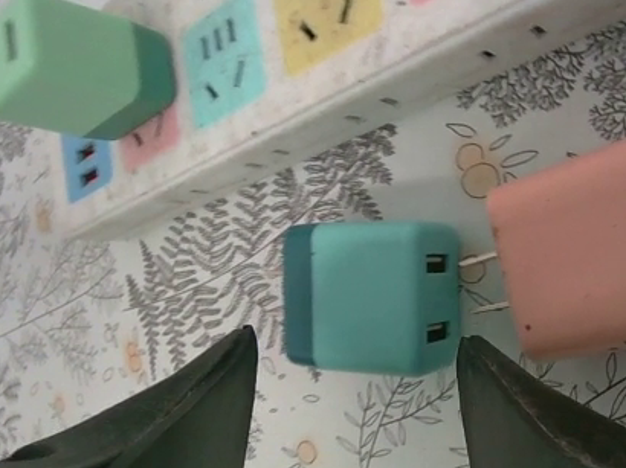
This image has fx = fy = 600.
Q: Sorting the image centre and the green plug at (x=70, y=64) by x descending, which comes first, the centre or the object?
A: The centre
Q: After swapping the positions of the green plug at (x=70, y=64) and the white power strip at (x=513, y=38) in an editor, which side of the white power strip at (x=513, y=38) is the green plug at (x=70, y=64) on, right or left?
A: Right
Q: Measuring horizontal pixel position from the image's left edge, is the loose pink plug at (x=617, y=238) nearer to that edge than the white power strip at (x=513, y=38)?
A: No
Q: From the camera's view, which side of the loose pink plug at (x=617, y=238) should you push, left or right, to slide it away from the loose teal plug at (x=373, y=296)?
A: Left
